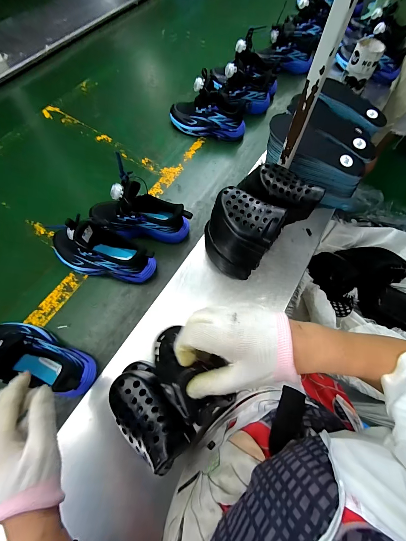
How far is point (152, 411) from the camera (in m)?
0.306
